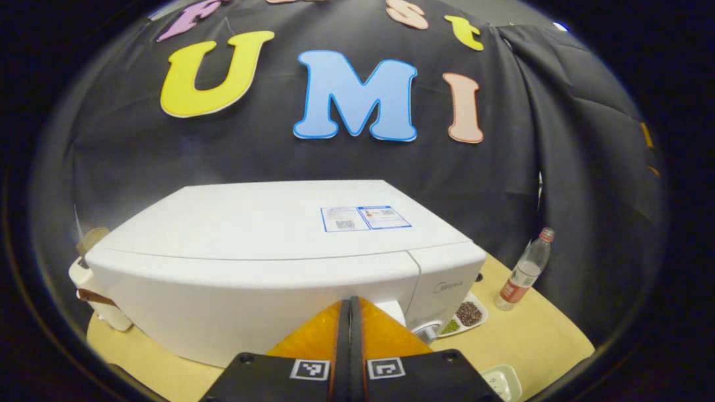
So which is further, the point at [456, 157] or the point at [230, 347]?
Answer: The more distant is the point at [456, 157].
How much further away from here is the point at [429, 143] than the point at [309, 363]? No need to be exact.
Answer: Looks like 534 mm.
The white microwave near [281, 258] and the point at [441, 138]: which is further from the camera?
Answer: That would be the point at [441, 138].
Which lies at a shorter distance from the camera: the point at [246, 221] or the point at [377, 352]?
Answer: The closer one is the point at [377, 352].
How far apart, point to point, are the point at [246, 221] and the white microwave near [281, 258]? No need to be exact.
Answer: Approximately 85 mm.
